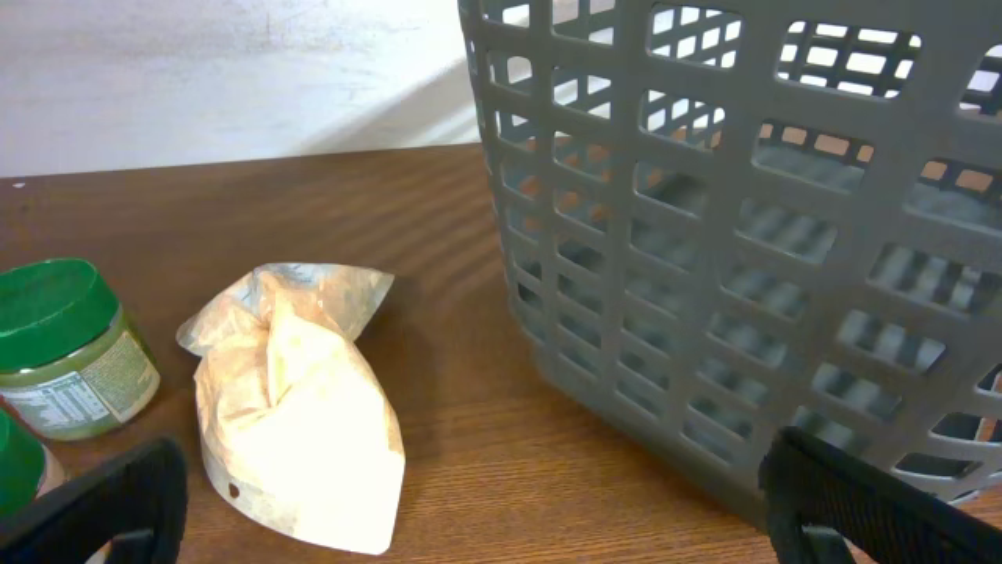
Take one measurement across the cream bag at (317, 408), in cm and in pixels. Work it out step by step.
Actual size ≈ 9.8 cm
Endpoints: (198, 416), (390, 404)
Size in pixels = √((390 − 198)² + (416 − 404)²) = 192 px
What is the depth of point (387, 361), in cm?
33.2
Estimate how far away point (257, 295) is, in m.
0.303
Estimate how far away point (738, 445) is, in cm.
21.0
